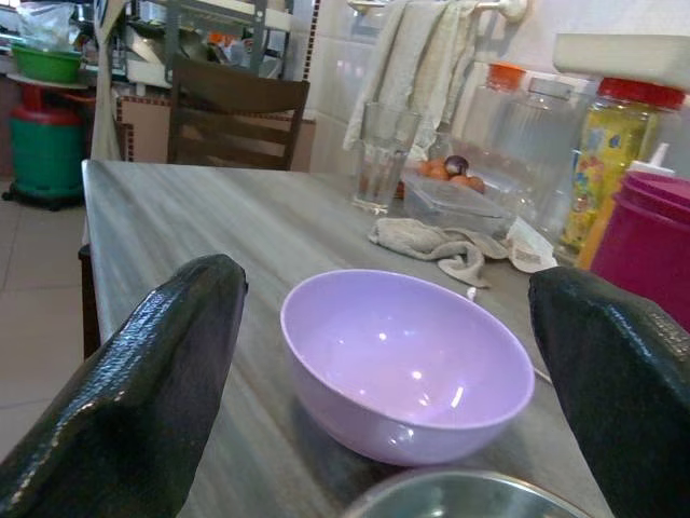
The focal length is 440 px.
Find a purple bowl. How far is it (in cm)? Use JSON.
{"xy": [404, 362], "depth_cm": 27.8}
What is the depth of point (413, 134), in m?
0.598
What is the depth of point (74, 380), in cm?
5.9
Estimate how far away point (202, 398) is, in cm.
7.6
